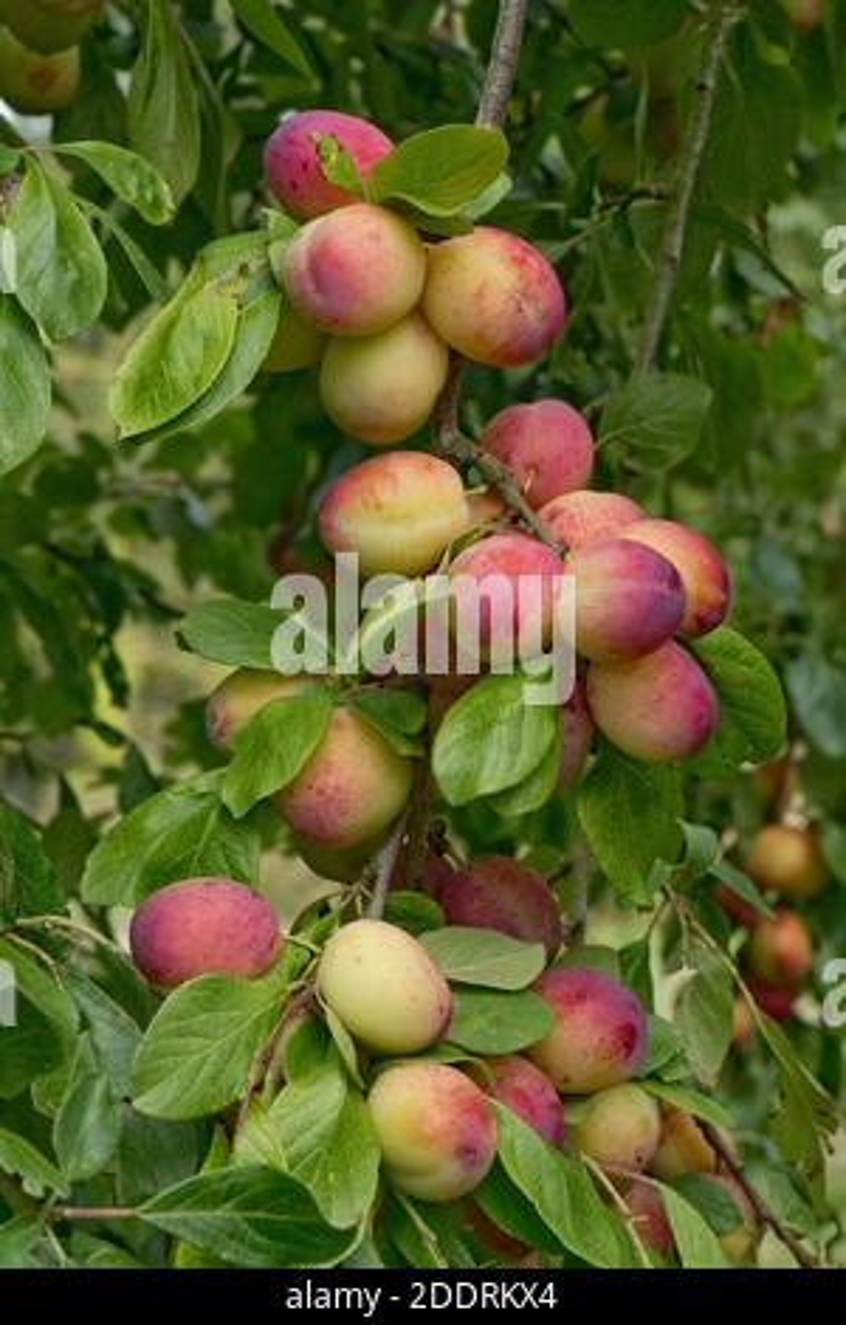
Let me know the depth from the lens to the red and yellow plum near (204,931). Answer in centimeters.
119cm
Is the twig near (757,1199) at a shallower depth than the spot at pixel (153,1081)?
No
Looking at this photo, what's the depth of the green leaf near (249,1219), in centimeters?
111cm
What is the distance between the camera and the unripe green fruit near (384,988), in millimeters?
1162mm
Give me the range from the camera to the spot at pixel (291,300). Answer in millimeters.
1251mm
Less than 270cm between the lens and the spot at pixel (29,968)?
Yes
